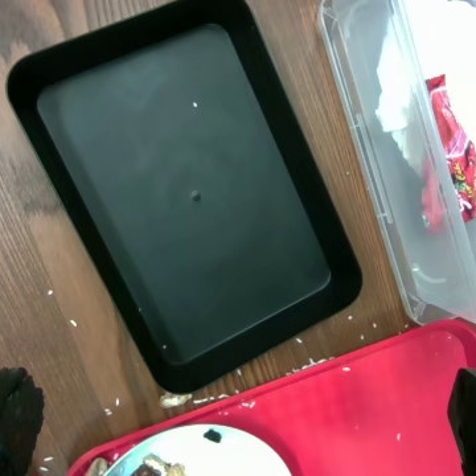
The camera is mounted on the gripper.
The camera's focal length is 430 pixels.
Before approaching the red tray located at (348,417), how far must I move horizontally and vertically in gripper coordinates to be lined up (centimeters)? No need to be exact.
Right 10 cm / down 25 cm.
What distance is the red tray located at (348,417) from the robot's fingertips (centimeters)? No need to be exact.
35 cm.
